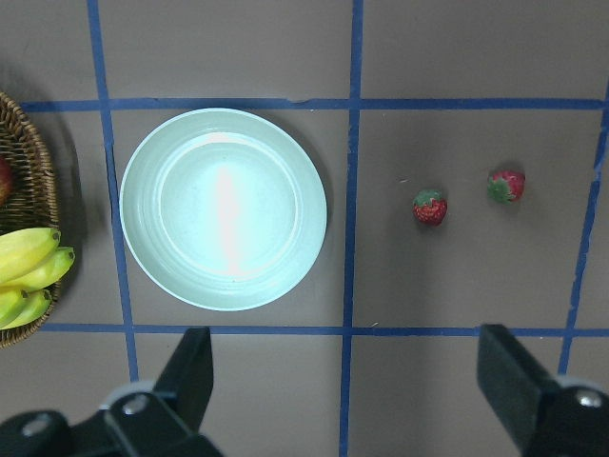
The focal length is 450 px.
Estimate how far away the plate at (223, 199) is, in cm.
43.2
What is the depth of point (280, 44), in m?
0.41
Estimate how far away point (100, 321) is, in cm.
48.6
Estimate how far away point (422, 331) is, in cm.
48.2
